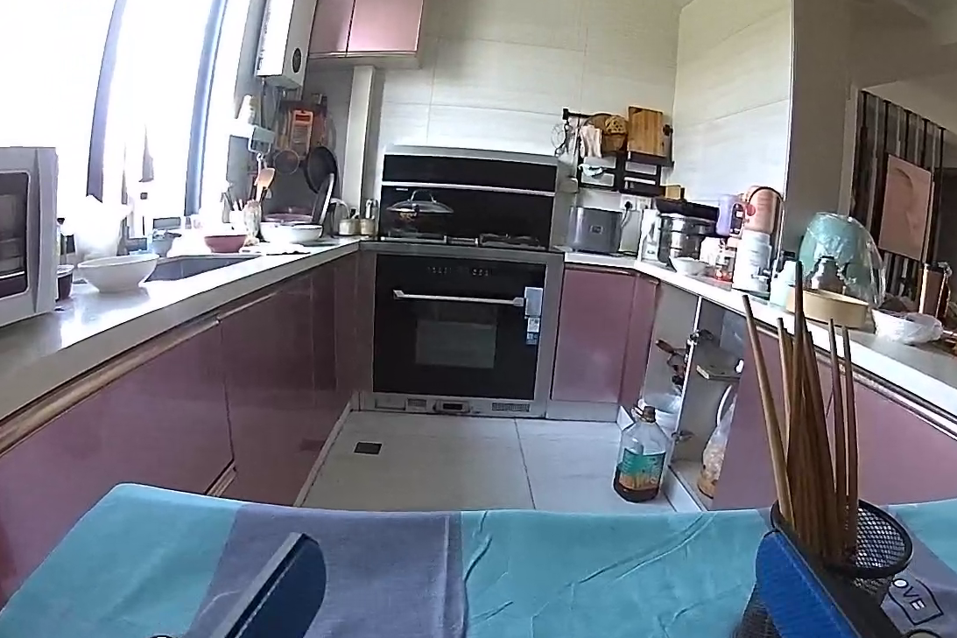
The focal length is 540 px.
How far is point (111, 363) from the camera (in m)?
0.572
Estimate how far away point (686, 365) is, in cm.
191.4
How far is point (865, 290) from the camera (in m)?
1.510
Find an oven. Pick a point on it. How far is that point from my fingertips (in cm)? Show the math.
Where the fingertips would meet: at (538, 524), depth ≈ 13.1 cm
Oven: at (468, 333), depth ≈ 239.9 cm
Ahead = object depth − fingertip depth = 239.9 − 13.1 = 226.8 cm
Right of the fingertips ≈ -31.6 cm
Down from the fingertips ≈ -26.2 cm
Total distance = √(ahead² + right² + down²) = √(226.8² + (-31.6)² + (-26.2)²) = 230.5 cm
